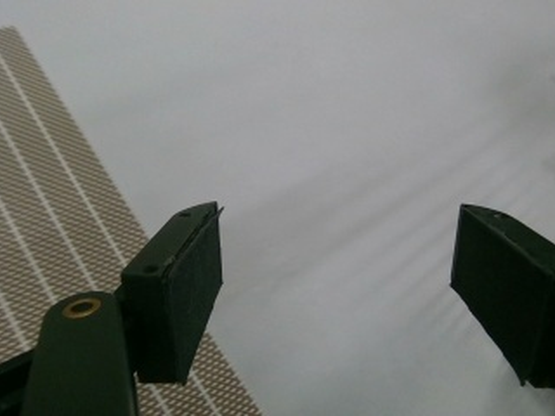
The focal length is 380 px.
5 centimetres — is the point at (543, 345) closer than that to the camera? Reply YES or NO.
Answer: NO
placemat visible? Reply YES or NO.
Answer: YES
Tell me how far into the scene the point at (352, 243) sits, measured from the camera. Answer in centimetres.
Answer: Around 17.6 centimetres.
